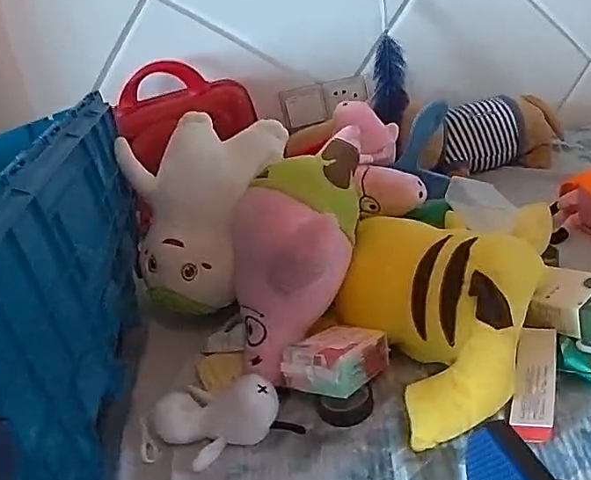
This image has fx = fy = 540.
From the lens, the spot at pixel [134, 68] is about 976 mm away.
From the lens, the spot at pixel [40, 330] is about 352 mm away.
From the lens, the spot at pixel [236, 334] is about 616 mm away.
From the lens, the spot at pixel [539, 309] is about 530 mm away.
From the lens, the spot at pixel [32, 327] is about 341 mm away.
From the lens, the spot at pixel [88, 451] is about 378 mm away.
